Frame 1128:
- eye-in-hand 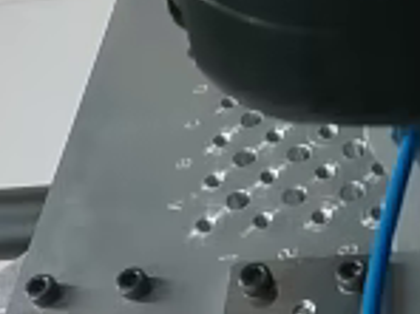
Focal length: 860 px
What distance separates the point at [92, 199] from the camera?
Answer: 32.2 cm
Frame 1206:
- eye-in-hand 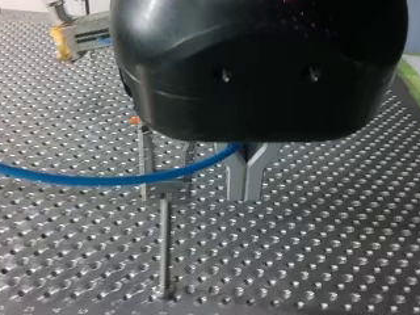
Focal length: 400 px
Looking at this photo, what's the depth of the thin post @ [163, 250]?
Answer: 29.5 cm
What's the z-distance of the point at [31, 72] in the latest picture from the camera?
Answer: 60.7 cm
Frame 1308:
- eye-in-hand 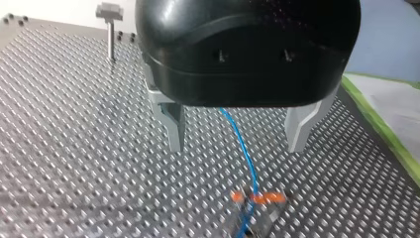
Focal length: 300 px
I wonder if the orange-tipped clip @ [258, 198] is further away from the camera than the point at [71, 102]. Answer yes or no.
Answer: no
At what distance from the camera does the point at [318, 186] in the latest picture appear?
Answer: 45.7 cm
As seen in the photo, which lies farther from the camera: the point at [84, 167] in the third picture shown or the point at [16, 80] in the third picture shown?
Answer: the point at [16, 80] in the third picture shown
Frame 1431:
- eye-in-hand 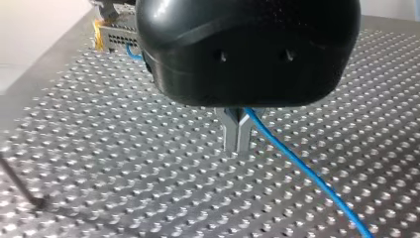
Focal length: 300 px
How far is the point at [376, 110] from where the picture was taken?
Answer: 40.8 cm
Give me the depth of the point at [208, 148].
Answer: 34.9 cm
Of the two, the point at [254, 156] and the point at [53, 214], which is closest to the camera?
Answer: the point at [53, 214]
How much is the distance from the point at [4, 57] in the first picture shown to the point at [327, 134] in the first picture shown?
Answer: 140.3 cm
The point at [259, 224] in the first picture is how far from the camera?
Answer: 29.5 cm
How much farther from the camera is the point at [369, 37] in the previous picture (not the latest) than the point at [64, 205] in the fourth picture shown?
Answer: 68.1 cm
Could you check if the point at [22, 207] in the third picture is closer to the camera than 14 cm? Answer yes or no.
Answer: no
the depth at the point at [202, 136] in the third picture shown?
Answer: 49.4 cm
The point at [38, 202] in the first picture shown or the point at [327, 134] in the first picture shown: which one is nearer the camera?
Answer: the point at [327, 134] in the first picture shown
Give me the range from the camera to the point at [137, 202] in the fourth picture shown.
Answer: 29.5 cm
